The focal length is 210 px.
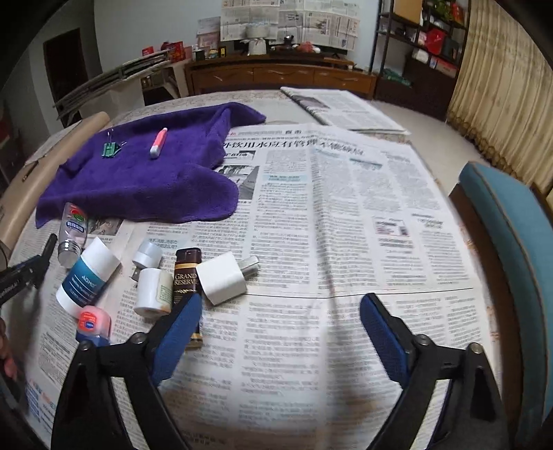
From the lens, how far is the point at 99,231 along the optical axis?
0.182 metres

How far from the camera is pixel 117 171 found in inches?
9.49

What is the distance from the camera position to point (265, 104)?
0.380 meters

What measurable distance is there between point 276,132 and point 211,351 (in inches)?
11.44

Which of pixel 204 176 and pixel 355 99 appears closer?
pixel 204 176

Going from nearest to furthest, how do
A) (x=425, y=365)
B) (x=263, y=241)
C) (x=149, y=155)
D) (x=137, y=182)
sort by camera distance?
(x=425, y=365)
(x=263, y=241)
(x=137, y=182)
(x=149, y=155)

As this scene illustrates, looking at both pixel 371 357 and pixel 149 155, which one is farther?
pixel 149 155

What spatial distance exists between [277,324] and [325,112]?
0.369m

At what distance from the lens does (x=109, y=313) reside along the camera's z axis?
131mm

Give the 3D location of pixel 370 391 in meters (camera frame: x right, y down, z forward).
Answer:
(0.061, 0.105, 0.107)

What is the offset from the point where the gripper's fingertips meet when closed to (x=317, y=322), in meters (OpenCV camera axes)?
(0.025, 0.024, 0.011)

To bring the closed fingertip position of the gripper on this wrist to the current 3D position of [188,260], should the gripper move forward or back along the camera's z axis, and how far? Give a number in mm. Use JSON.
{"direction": "forward", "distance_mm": 27}

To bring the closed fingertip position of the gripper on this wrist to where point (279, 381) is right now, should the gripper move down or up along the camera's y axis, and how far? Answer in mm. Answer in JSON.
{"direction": "down", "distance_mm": 58}

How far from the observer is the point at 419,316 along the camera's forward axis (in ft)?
0.447

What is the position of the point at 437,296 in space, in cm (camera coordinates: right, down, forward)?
(13.8, 5.3, 14.5)

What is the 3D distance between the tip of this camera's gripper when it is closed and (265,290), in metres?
0.028

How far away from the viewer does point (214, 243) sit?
17.7 cm

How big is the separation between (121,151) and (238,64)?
6.002ft

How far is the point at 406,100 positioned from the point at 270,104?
221.4 cm

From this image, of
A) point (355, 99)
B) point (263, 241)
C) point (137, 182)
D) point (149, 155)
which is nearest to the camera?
point (263, 241)

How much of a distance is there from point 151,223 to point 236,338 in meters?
0.142

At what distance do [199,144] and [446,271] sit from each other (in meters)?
0.341

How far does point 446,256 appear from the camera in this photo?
0.561 ft

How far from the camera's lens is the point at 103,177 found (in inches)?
9.30

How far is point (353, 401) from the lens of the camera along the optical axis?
0.341ft

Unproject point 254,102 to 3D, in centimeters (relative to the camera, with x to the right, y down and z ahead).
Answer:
(-5.5, -28.5, 38.9)

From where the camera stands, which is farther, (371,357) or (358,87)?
(358,87)
